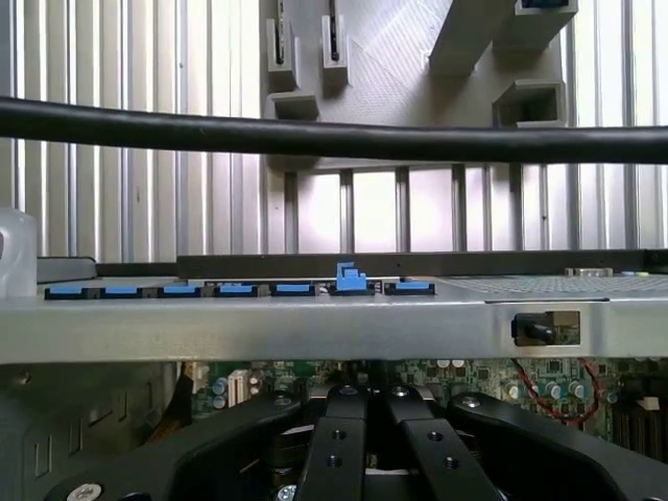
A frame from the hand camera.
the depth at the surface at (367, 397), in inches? 4.5 inches.
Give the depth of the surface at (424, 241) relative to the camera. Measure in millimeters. 289 millimeters.
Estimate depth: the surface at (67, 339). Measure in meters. 0.121 meters.
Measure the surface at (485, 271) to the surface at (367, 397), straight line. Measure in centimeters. 18.2 centimeters.
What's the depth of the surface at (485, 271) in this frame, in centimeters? 26.9 centimeters.
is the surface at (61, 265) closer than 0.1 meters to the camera No.
